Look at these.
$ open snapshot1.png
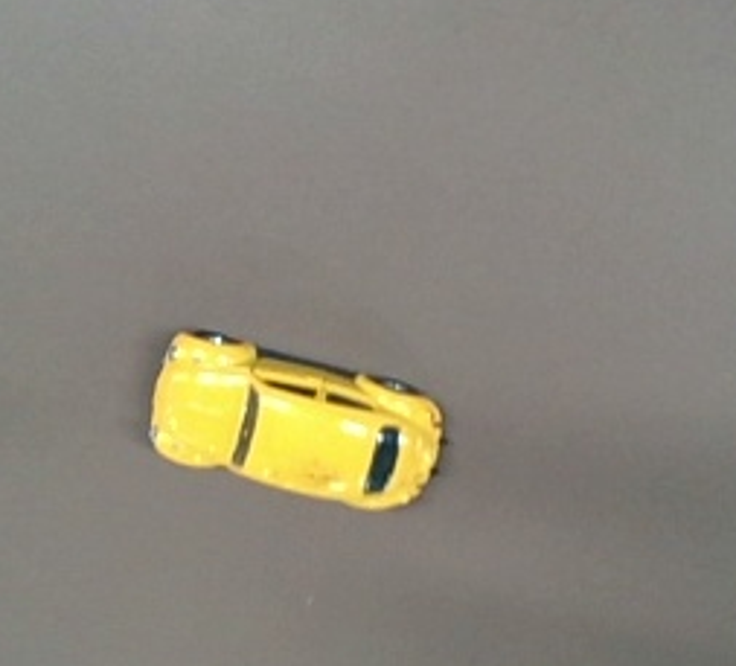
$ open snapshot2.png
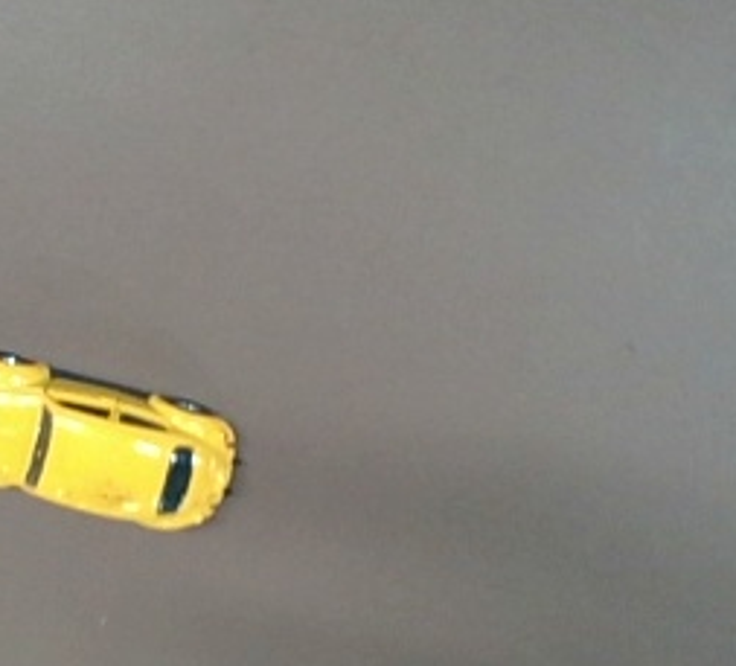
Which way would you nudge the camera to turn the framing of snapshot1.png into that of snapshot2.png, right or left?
right
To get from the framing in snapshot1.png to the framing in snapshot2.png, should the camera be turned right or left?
right
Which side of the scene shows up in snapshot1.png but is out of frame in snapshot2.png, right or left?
left
